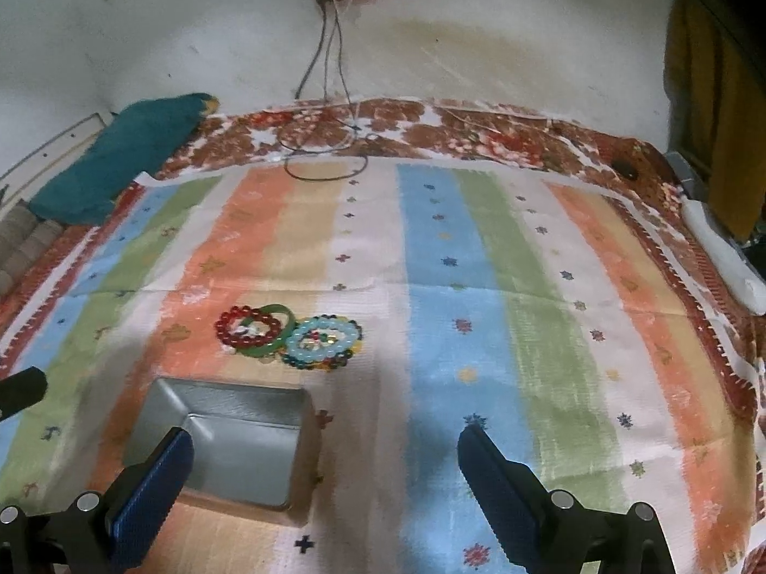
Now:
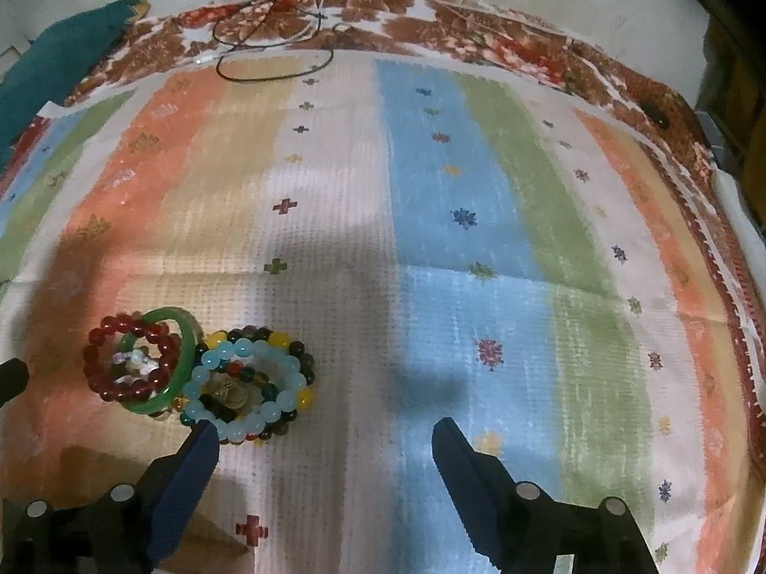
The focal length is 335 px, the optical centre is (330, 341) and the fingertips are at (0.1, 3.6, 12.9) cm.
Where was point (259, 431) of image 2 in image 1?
[331, 356]
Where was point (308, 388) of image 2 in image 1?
[358, 341]
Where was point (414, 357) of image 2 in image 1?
[417, 326]
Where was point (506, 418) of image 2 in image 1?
[477, 360]
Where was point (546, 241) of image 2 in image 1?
[503, 270]
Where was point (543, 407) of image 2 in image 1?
[503, 356]
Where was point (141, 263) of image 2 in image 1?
[253, 284]
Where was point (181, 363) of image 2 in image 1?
[286, 326]
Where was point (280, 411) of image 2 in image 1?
[343, 347]
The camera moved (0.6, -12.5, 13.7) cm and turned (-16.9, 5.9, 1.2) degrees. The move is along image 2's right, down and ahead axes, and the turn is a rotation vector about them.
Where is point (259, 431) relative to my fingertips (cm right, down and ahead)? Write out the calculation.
In image 1: (331, 356)
Lens distortion: small
Corrected for the turn = (331, 356) rotated by (16.9, -5.9, -1.2) degrees = (295, 255)
Shift in y = 255 - 431 = -176 px
Pixels from centre = 255 - 341 = -86 px
Depth = (focal length * move down - pixels from centre * move ahead) / shift = (335 * (-12.5) - (-86) * 13.7) / (-176) = (-4187.5 - (-1178.2)) / (-176) = -3009.3 / (-176) = 17.1 cm
Right of the camera: about -3.8 cm
Down from the camera: about 4.8 cm
Offset = (right, down, depth) - fingertips = (-3.8, 4.8, 17.1) - (0.1, 3.6, 12.9) = (-3.9, 1.2, 4.2) cm
Between the fingers? no
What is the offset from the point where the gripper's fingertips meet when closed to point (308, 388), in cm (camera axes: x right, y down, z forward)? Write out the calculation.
In image 1: (358, 341)
Lens distortion: small
Corrected for the turn = (358, 341) rotated by (16.9, -5.9, -1.2) degrees = (323, 239)
Shift in y = 239 - 388 = -149 px
Pixels from centre = 239 - 341 = -102 px
Depth = (focal length * move down - pixels from centre * move ahead) / shift = (335 * (-12.5) - (-102) * 13.7) / (-149) = (-4187.5 - (-1397.4)) / (-149) = -2790.1 / (-149) = 18.7 cm
Right of the camera = (x - centre x) * depth / focal length = (308 - 330) * 18.7 / 335 = -1.2 cm
Down from the camera = (y - centre y) * depth / focal length = (388 - 341) * 18.7 / 335 = 2.6 cm
Offset = (right, down, depth) - fingertips = (-1.2, 2.6, 18.7) - (0.1, 3.6, 12.9) = (-1.3, -1.0, 5.8) cm
Between the fingers? no
